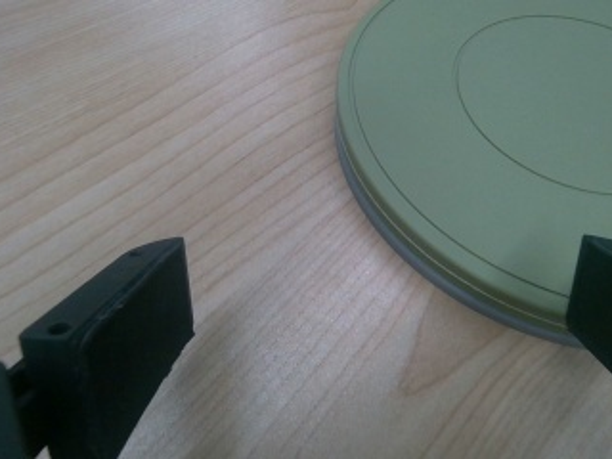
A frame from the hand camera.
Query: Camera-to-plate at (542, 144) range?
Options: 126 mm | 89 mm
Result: 126 mm
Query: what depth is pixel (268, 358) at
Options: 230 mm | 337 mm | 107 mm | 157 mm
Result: 107 mm
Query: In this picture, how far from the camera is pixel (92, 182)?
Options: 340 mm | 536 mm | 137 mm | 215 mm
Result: 137 mm
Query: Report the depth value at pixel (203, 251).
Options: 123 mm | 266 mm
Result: 123 mm
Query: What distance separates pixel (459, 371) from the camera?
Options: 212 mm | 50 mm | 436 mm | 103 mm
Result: 103 mm
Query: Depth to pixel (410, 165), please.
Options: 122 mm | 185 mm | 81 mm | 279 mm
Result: 122 mm
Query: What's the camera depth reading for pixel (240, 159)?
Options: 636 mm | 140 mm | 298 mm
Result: 140 mm
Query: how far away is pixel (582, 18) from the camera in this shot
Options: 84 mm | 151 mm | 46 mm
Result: 151 mm
